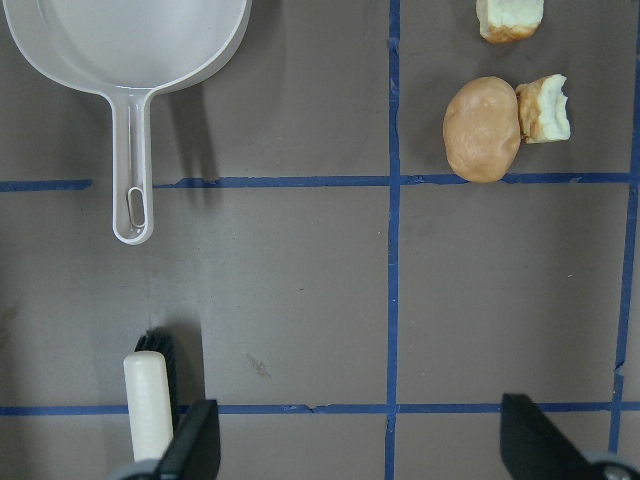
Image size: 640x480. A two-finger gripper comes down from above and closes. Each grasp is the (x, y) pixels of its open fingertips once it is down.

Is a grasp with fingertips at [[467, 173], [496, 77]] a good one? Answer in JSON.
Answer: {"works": false, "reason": "finger_hits_object"}

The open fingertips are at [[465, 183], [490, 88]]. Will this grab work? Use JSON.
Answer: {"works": false, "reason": "slips"}

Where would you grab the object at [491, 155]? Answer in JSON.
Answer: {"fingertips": [[432, 135], [522, 127]]}

